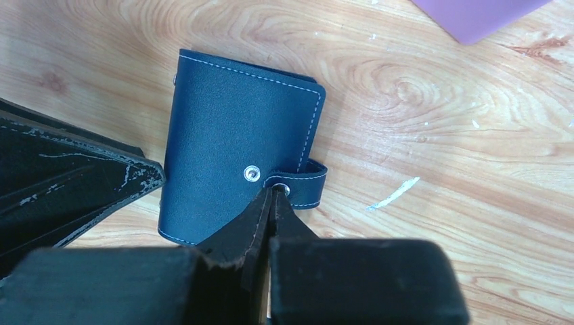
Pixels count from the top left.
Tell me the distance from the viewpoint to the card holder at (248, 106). Close to 5.6in.
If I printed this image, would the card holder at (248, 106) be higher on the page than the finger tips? Yes.
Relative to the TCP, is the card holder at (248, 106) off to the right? no
